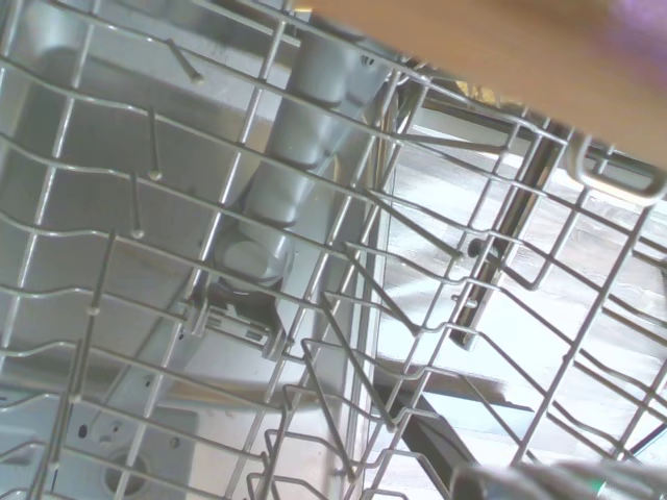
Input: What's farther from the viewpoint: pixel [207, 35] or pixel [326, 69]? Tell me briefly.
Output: Comparing pixel [326, 69] and pixel [207, 35], the more distant object is pixel [207, 35].
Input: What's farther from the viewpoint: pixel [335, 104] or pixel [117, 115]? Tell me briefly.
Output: Comparing pixel [117, 115] and pixel [335, 104], the more distant object is pixel [117, 115].
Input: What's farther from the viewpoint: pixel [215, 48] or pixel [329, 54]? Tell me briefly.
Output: Comparing pixel [329, 54] and pixel [215, 48], the more distant object is pixel [215, 48].
